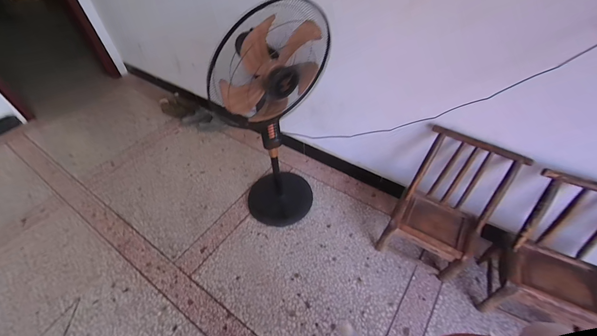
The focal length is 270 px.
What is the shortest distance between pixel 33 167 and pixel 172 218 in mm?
1287

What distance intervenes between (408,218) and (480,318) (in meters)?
0.57

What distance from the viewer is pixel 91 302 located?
1.37 metres

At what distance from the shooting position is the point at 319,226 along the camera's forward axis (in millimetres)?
1632

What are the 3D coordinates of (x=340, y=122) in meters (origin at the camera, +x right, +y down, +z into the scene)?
(0.256, -0.279, 1.670)

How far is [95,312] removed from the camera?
1.34m

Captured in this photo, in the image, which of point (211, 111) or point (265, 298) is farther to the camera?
point (211, 111)

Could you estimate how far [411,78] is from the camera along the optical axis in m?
1.18

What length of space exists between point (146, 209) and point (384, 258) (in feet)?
4.94

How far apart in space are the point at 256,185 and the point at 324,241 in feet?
1.90

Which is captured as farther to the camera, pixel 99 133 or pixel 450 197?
pixel 99 133

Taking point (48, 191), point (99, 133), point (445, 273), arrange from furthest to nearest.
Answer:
point (99, 133) → point (48, 191) → point (445, 273)

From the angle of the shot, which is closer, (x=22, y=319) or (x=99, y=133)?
(x=22, y=319)

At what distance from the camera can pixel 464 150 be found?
1164mm

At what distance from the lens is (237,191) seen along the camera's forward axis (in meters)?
1.83

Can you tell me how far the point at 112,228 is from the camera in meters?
1.67

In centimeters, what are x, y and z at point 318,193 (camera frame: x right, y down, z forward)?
(12.9, 16.9, 177.6)

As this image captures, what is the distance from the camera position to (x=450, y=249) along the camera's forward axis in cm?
119.7

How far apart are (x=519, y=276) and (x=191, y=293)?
148.9 centimetres

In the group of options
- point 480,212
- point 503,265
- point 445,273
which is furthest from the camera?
point 445,273

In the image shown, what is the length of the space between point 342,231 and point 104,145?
6.805 feet

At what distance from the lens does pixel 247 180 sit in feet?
6.25

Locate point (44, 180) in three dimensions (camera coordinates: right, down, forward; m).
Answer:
(-1.806, 0.088, 1.936)
